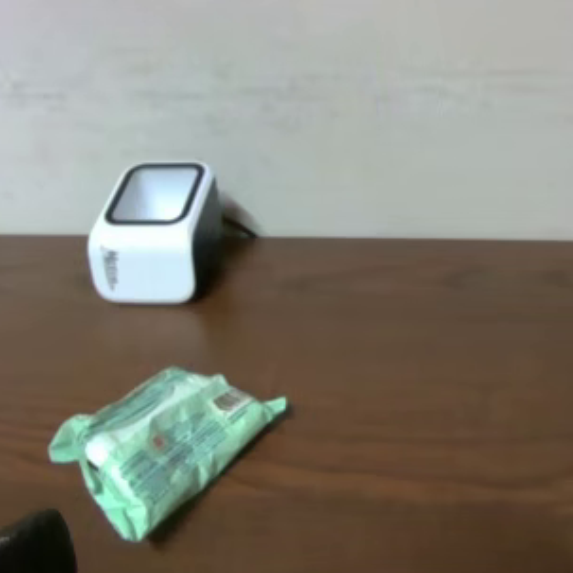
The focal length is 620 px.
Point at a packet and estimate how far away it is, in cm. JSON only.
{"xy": [152, 449], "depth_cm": 30.5}
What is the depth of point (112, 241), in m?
0.480
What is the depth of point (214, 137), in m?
0.580
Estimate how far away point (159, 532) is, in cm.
30.5
